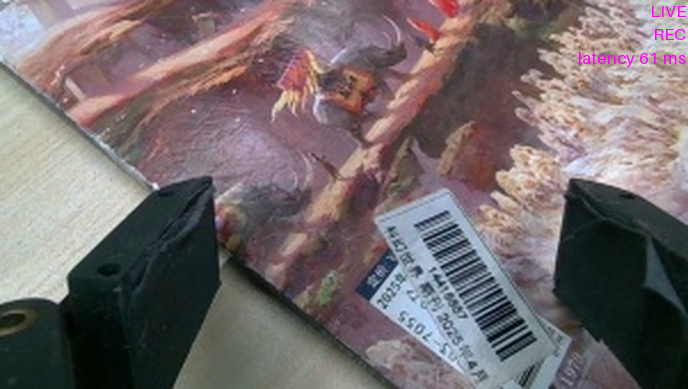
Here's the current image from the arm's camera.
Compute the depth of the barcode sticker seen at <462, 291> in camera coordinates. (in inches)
About 4.0 in.
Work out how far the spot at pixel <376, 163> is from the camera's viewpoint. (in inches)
4.5 in.
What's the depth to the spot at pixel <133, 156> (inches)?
Approximately 4.4 in.
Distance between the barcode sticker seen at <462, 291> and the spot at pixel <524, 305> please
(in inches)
Somewhere around 0.5 in.
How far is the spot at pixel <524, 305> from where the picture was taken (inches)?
Its depth is about 4.0 in.
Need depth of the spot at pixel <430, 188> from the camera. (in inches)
4.4 in or so.
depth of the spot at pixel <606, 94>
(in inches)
Its depth is about 5.2 in.
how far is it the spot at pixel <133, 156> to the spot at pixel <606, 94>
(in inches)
Around 4.7 in.
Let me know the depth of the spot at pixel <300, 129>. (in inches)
Maybe 4.6 in.
